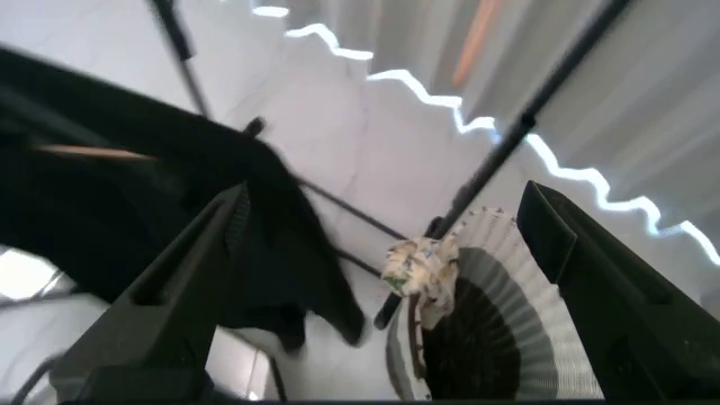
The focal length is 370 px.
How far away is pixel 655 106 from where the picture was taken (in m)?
0.992

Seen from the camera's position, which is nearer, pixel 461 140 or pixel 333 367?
pixel 333 367

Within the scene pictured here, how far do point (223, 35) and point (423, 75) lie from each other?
79.1 centimetres

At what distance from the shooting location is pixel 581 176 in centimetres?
132.8

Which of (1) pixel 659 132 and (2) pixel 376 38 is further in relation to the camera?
(2) pixel 376 38

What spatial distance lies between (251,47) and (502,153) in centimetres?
117.9

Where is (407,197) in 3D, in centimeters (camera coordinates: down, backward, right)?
(-2.0, -121.6, 16.7)

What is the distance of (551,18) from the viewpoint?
974 millimetres

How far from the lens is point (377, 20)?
4.084 feet

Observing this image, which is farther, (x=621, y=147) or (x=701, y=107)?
(x=621, y=147)

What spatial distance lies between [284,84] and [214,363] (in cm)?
98.4

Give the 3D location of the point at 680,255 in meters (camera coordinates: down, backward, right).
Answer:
(0.182, -1.237, 1.120)

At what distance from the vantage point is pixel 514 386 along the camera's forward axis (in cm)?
84.4

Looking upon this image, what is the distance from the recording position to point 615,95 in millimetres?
1052

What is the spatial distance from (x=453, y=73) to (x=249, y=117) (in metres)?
0.751

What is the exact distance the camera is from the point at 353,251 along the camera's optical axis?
111.8 cm

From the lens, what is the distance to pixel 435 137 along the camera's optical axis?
1329mm

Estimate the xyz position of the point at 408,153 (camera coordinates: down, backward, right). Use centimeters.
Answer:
(-17.7, -128.7, 18.1)

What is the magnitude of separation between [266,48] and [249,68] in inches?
4.50

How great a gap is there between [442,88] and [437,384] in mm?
1012

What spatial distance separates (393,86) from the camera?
140.0cm
